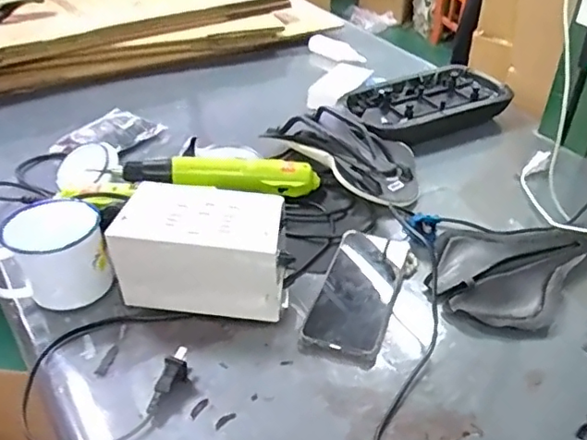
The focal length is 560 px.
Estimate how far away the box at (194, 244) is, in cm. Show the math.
Endpoints: (107, 251), (279, 251)
True size ≈ 17.4 cm
Size in the image = 279 − 107 = 172 px
Depth = focal length × true size / size in the image = 560 × 17.4 / 172 = 56.7 cm
